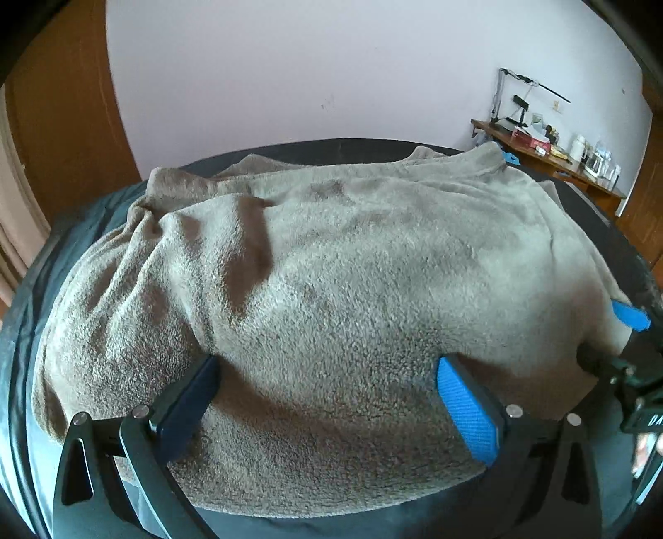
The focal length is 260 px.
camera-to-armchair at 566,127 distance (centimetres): not in this picture
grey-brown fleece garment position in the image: 352,290
